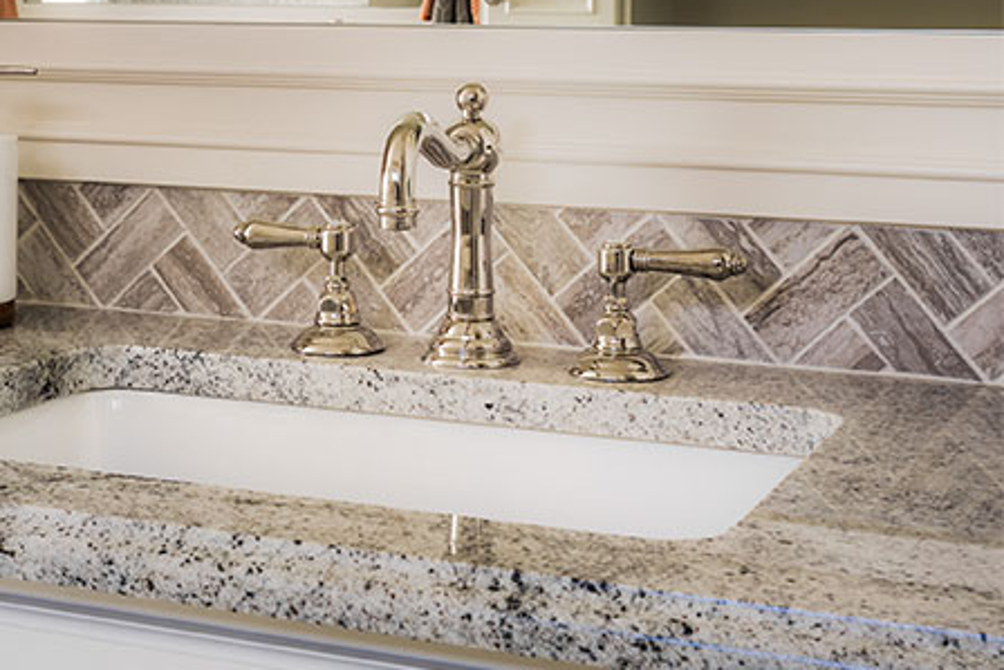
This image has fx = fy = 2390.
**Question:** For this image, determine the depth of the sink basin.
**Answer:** Somewhere near 1.51 m.

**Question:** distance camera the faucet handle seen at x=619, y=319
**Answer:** 1.50 m.

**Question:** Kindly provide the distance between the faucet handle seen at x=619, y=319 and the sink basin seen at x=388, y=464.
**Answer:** Roughly 0.17 m in a straight line.

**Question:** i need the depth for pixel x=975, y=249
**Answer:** Depth: 1.48 m.

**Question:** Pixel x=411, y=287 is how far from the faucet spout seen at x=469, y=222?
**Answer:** approx 0.11 m

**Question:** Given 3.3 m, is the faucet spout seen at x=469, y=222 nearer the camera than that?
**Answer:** yes

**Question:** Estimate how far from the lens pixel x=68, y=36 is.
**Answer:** 1.71 m.

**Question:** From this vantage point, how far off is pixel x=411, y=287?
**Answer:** 1.62 m from the camera.

